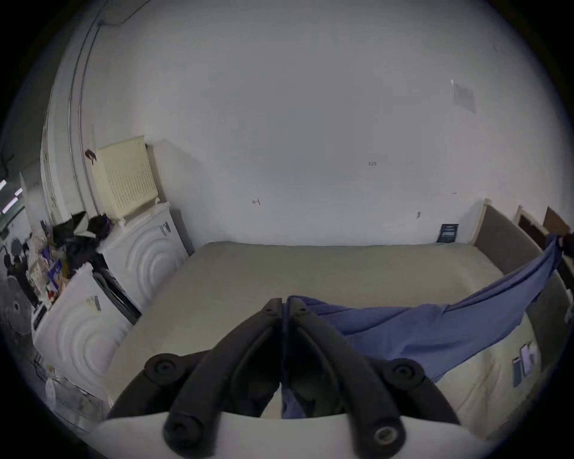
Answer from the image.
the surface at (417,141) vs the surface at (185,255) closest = The surface at (417,141)
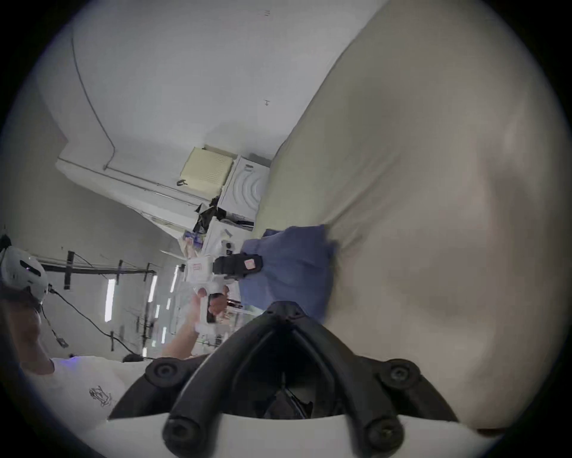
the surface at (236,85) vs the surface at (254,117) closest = The surface at (236,85)
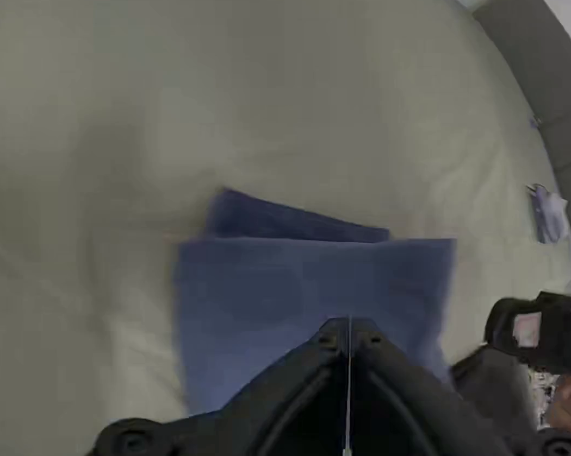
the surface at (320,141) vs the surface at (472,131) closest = The surface at (320,141)
